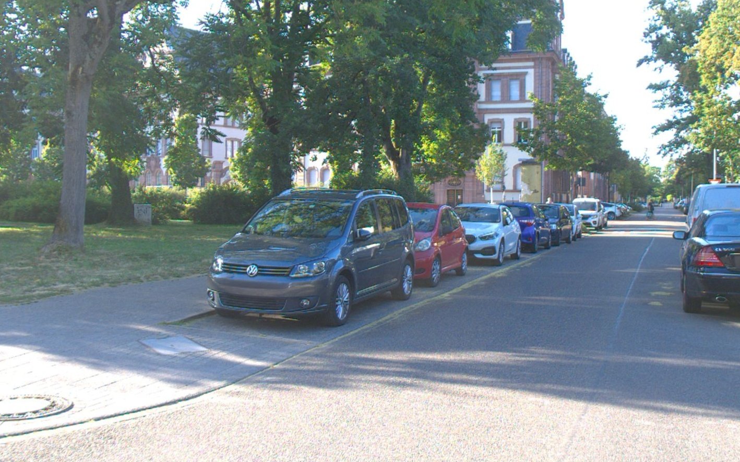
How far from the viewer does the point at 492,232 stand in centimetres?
2042

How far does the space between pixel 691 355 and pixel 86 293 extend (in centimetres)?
848

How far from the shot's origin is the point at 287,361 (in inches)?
339

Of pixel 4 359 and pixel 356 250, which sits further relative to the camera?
pixel 356 250

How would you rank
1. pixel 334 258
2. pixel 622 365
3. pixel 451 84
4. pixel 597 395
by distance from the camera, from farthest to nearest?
pixel 451 84 → pixel 334 258 → pixel 622 365 → pixel 597 395

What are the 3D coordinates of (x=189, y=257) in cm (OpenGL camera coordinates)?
(-387, -55, -1810)

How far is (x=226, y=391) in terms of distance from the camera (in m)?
7.32

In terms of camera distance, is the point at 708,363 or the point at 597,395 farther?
the point at 708,363

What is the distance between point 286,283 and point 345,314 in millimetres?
1034

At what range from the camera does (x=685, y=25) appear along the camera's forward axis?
7759 centimetres

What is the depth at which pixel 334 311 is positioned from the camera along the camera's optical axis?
1049 cm

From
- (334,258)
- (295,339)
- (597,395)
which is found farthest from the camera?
(334,258)

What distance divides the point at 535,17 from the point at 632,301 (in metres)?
33.5

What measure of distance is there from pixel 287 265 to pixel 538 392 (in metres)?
4.17

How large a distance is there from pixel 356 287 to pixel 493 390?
4304 millimetres

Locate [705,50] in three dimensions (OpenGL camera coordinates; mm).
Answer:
(27079, 13874, -66985)

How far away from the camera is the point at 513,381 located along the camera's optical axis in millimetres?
7296

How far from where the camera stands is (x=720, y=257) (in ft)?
35.6

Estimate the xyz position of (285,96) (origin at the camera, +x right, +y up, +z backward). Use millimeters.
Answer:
(-3453, 5234, -34219)

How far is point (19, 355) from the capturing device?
8.60 m

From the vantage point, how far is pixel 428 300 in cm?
1354

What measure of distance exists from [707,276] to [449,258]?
20.2 ft

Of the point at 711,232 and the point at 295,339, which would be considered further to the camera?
the point at 711,232
